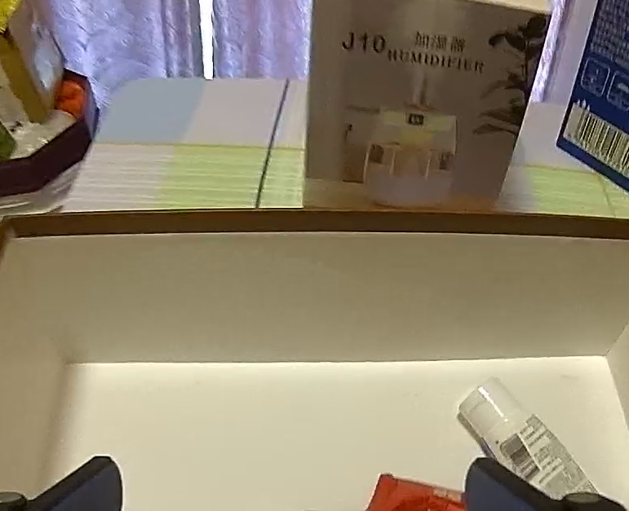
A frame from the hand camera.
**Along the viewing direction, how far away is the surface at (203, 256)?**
10.6in

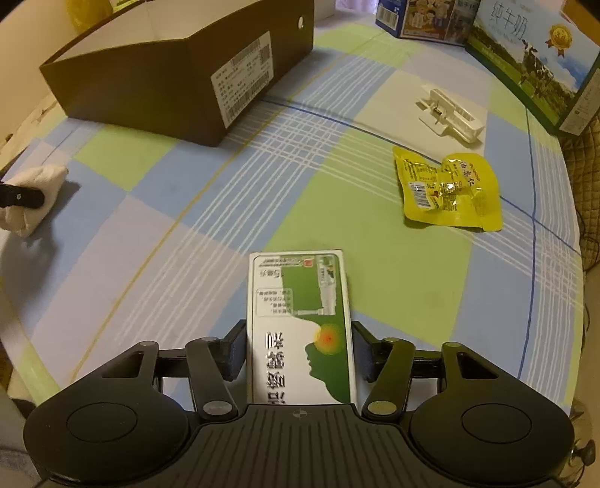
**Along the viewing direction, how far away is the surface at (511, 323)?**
6.6in

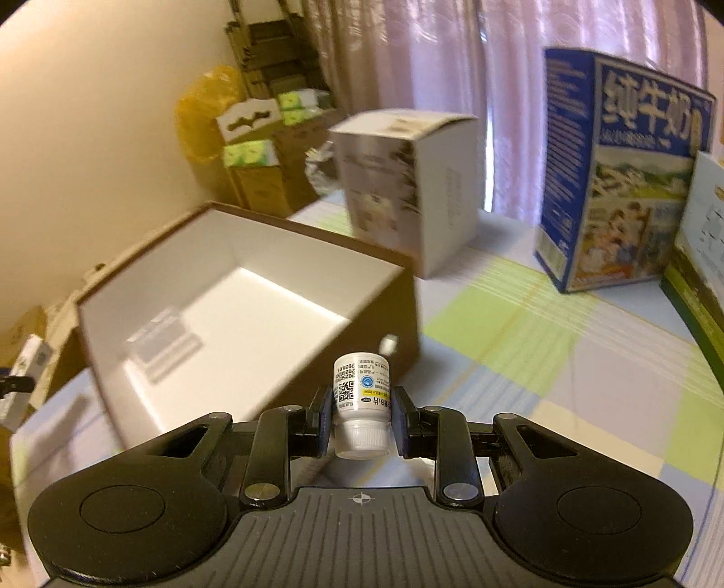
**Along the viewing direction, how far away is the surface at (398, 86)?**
53.3in

